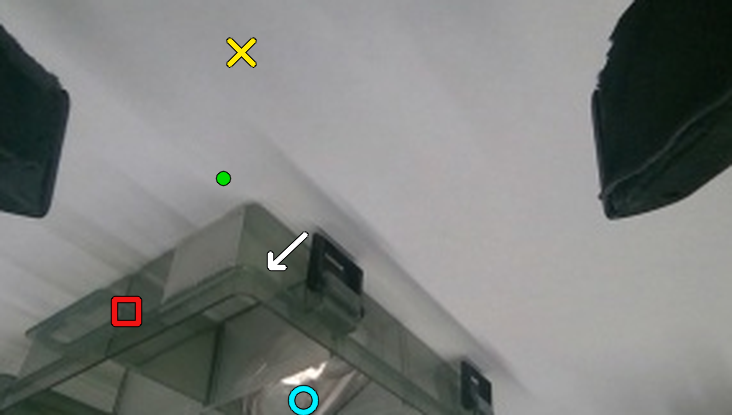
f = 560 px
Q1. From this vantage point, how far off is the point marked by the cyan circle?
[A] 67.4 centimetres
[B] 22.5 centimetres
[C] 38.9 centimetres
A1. B

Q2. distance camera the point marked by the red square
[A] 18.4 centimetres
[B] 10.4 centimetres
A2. A

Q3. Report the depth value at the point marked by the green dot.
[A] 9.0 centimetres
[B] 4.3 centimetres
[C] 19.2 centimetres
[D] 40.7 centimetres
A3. C

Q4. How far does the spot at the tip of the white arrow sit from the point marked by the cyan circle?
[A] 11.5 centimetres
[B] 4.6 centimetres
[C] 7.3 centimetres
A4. C

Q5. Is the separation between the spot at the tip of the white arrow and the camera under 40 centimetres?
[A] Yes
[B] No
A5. A

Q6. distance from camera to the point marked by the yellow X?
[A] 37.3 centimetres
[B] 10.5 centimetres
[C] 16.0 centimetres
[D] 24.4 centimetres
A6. C

